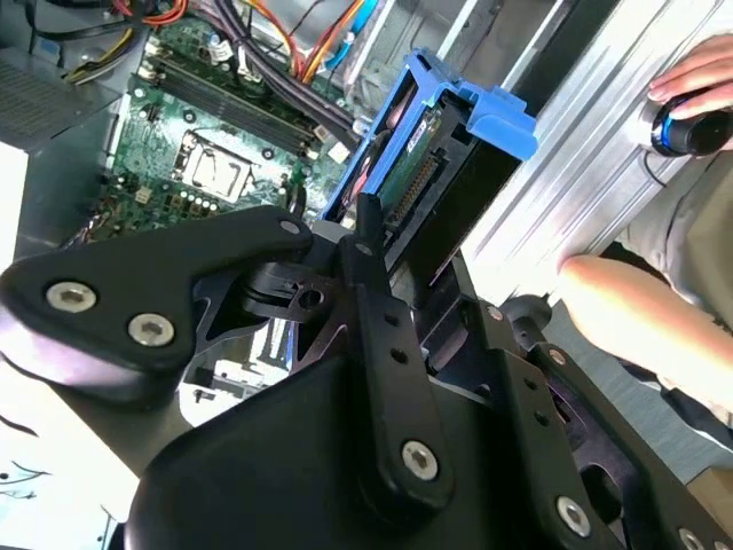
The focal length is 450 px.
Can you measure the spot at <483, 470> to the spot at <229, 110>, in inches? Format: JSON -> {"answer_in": 15.2}
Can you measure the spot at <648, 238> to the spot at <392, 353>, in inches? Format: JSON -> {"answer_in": 29.4}
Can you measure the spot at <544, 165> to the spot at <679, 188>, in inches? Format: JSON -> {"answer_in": 11.3}
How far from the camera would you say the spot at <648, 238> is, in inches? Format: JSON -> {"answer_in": 27.3}
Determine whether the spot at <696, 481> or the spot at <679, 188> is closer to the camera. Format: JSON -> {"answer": "spot at <679, 188>"}
